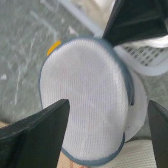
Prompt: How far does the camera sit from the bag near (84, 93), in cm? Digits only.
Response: 22.4

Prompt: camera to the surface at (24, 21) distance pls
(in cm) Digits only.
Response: 46.2

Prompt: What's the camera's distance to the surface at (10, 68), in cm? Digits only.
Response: 43.0

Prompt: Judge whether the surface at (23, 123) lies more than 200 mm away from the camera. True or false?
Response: False.

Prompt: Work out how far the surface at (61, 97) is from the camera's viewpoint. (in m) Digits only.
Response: 0.239

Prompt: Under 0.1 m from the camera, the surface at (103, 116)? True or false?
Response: False.

